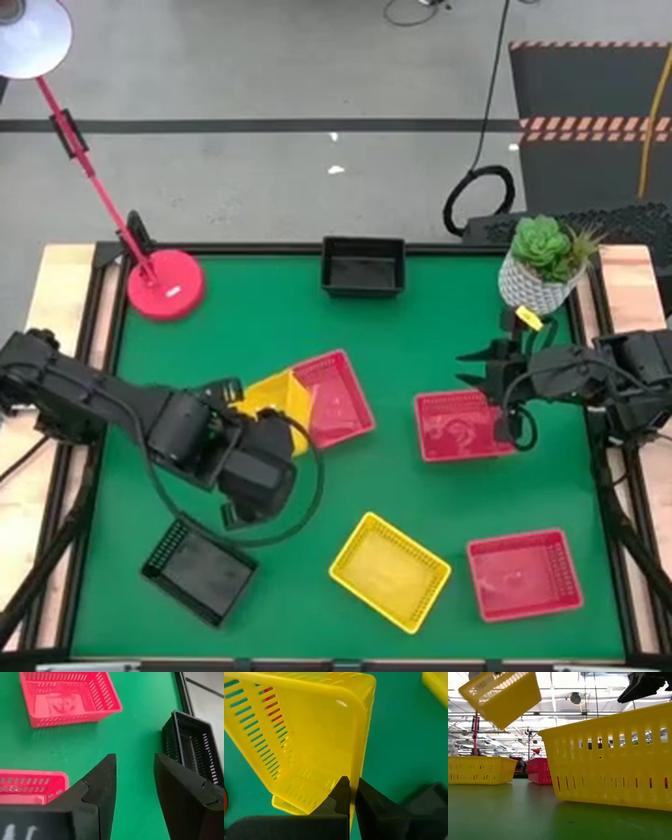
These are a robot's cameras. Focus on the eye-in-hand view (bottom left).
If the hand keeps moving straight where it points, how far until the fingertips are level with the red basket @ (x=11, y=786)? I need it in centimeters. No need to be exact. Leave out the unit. 11
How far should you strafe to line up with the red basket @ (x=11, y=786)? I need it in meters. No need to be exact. 0.13 left
